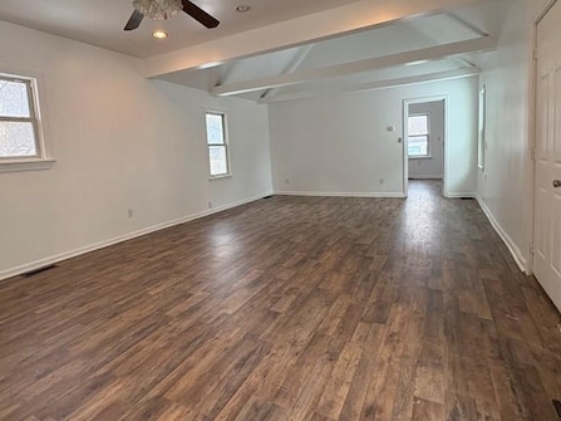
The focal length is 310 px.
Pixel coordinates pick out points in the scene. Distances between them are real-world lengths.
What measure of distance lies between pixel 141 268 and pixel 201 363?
1.85 metres

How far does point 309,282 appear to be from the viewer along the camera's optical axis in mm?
2923

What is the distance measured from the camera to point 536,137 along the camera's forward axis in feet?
8.56

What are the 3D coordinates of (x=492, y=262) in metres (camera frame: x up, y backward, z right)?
(-0.47, -3.24, 2.02)

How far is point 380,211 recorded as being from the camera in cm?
577

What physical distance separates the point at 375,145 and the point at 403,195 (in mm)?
1258

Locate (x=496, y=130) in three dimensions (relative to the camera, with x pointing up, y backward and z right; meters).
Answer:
(1.08, -4.23, 2.80)

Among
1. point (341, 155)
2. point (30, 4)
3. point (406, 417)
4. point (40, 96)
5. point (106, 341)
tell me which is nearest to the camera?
point (406, 417)

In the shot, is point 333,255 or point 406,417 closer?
point 406,417

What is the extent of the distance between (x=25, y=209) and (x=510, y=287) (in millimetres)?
4754

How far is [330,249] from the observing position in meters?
3.80

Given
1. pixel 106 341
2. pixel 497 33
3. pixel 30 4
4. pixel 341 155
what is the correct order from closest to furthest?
pixel 106 341 → pixel 30 4 → pixel 497 33 → pixel 341 155

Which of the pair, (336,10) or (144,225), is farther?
(144,225)

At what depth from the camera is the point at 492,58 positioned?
178 inches

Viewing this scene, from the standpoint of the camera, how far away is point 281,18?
339 centimetres

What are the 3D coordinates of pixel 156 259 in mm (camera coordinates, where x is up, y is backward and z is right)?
(-552, -3623, -1466)

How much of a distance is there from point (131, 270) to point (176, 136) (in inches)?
111

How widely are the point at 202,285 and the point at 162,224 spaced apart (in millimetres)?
2601

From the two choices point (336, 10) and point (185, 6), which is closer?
point (185, 6)

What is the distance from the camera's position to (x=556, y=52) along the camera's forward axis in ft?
6.87

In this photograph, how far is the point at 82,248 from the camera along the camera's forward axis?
3.94 m

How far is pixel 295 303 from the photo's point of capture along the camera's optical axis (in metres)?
2.53

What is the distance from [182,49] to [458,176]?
593 cm
